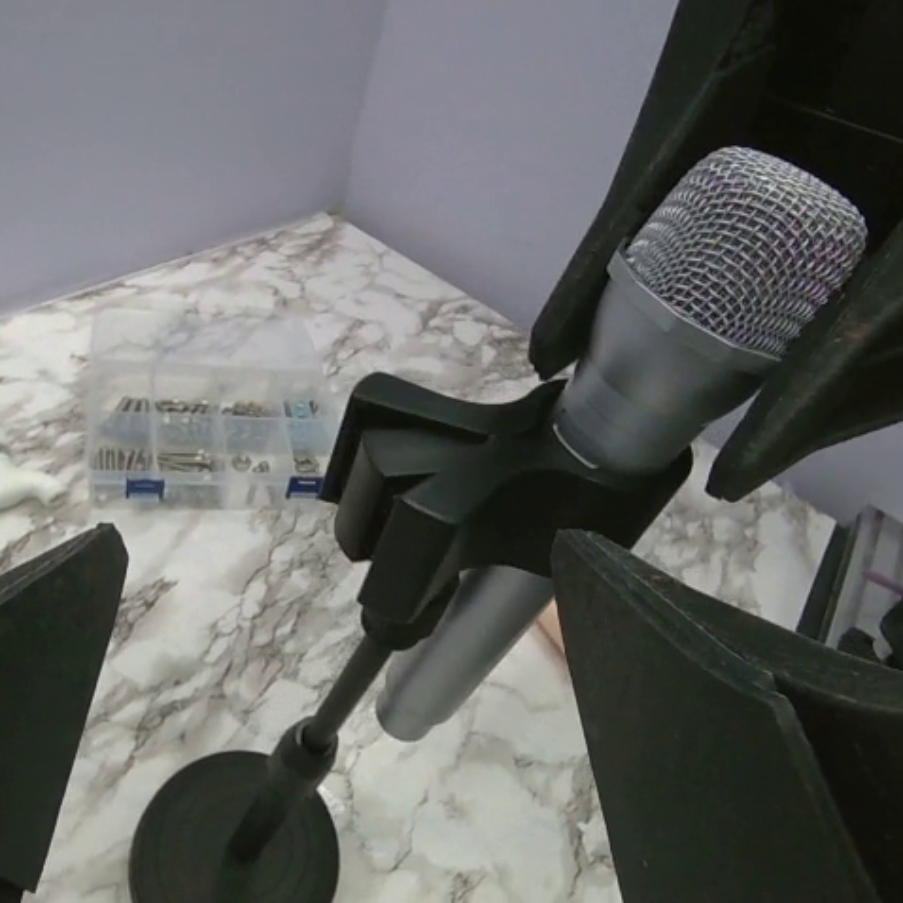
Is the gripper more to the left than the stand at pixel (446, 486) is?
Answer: Yes
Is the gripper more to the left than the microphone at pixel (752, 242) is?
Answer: Yes
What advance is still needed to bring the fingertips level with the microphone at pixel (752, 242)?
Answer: I'd say 4.8 centimeters.
